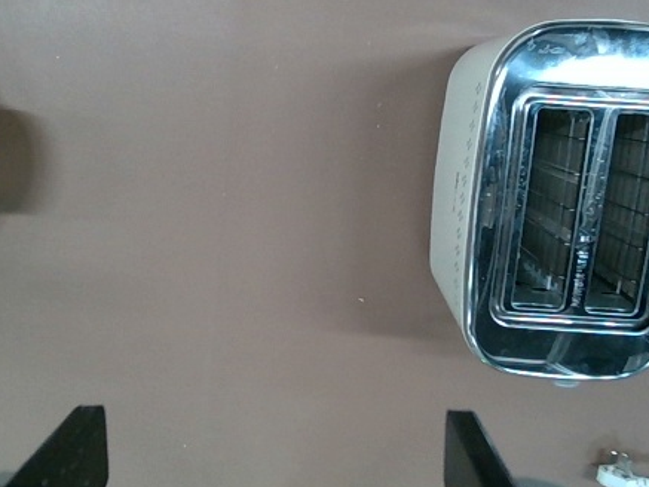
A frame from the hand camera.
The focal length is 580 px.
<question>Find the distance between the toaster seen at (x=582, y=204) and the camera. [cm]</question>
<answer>39.1</answer>
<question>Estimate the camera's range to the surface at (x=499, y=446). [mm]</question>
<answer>636</answer>
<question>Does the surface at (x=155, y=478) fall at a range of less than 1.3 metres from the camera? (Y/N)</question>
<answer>Y</answer>
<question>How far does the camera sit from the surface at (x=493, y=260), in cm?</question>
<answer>40.0</answer>
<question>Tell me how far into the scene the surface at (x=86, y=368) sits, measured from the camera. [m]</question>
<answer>0.621</answer>
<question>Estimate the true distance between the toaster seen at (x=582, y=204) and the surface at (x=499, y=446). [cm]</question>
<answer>34.8</answer>
